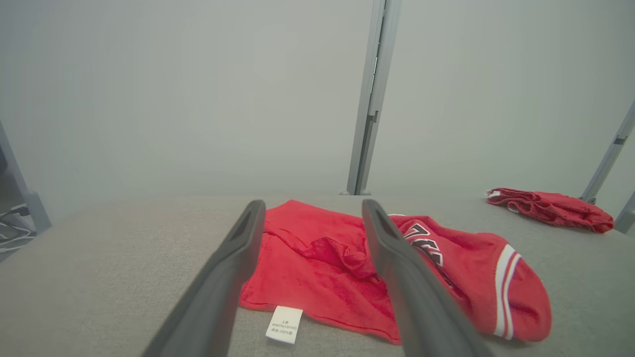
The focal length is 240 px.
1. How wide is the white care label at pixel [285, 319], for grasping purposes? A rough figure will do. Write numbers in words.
twenty-five millimetres
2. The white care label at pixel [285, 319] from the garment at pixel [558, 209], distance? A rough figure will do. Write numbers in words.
five hundred nine millimetres
